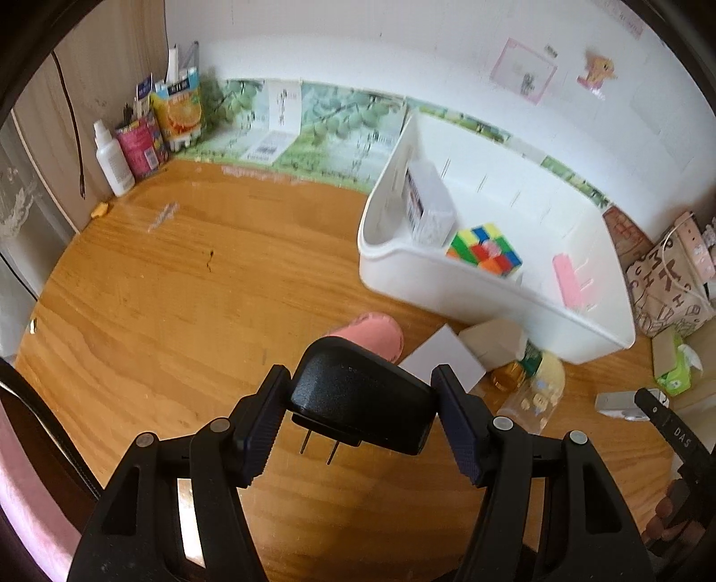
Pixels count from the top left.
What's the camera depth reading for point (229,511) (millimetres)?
The camera is 42 mm from point (229,511).

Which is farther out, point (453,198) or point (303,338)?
Farther: point (453,198)

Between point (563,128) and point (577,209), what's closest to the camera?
Point (563,128) is closer.

